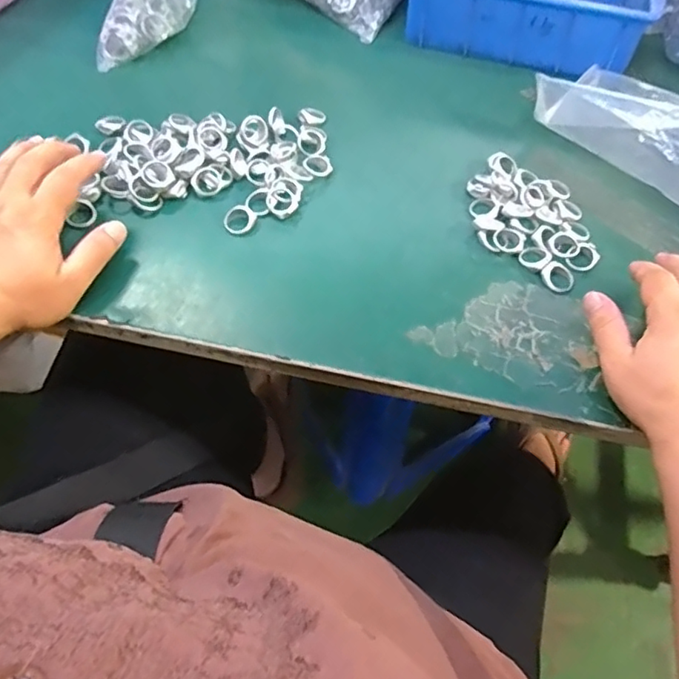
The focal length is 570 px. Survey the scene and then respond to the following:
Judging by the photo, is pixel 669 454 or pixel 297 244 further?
pixel 297 244

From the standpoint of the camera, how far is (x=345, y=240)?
0.439 meters

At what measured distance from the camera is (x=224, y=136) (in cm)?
48.7

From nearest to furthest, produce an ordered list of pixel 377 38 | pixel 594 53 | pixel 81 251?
pixel 81 251 < pixel 594 53 < pixel 377 38

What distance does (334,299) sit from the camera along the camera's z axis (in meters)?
0.409

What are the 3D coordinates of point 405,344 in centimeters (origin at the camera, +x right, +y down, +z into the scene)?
(4.6, 0.3, 38.8)

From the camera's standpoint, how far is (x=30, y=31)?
0.585 m

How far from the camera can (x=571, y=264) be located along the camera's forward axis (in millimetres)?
423

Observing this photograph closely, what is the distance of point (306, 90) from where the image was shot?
55.4 centimetres

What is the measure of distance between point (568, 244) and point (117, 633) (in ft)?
1.280

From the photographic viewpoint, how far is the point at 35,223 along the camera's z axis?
37.5 centimetres

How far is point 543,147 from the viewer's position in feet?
1.643

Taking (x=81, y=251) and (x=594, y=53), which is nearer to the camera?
(x=81, y=251)

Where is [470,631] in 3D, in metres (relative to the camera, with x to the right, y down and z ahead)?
(0.091, 0.204, 0.388)

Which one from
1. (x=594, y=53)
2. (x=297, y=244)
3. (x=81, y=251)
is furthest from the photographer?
(x=594, y=53)

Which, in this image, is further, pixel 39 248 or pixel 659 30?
pixel 659 30

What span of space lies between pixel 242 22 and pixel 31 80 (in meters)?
0.217

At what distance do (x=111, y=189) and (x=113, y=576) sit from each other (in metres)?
0.341

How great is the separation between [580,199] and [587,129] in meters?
0.073

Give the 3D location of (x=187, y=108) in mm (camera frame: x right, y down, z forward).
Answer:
(-140, -214, 538)

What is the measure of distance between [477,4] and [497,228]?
253mm

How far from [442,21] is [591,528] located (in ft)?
2.913

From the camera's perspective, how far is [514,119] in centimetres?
52.5
